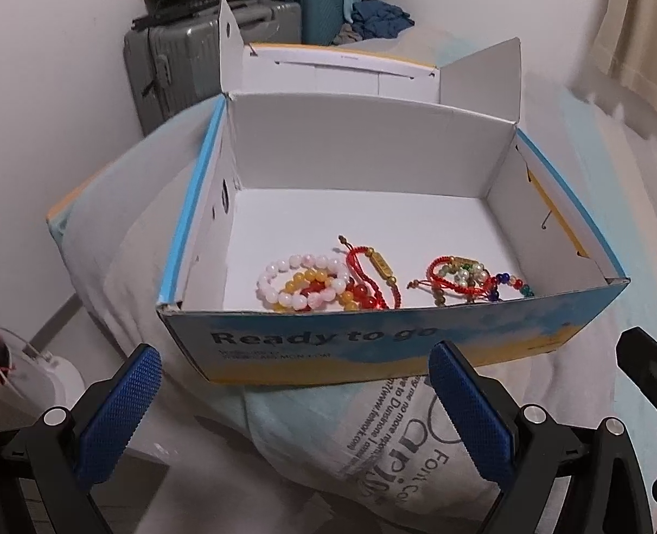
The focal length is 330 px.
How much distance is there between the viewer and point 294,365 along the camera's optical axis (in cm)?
20.7

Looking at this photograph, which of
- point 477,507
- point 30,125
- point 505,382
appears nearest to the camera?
point 477,507

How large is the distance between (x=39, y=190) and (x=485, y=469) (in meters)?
0.911

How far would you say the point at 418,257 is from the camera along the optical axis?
33.6 centimetres

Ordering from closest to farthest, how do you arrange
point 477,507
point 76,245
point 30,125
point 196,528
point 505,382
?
point 477,507, point 505,382, point 76,245, point 30,125, point 196,528

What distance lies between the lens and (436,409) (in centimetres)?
25.0

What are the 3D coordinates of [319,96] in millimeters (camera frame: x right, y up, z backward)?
(-6, 164, -294)

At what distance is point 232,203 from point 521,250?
0.333m

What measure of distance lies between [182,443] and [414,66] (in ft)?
3.114

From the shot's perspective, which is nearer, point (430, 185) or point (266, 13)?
point (430, 185)

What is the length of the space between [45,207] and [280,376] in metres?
0.792

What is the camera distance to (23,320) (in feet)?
2.057

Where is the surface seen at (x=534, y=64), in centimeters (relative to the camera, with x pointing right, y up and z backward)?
(81.0, 74.9, -91.7)

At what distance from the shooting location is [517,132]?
32.9 centimetres

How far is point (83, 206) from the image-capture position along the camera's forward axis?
0.365 metres

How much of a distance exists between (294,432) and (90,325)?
2.859 feet

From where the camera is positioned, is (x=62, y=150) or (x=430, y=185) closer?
(x=430, y=185)

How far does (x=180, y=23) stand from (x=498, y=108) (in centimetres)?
64.9

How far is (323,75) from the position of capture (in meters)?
0.484

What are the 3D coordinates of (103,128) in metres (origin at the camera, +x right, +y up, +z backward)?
(-0.574, 0.360, -0.666)

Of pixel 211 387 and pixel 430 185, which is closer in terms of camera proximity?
pixel 211 387

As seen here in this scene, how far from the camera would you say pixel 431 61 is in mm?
837

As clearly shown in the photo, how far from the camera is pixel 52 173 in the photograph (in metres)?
0.579
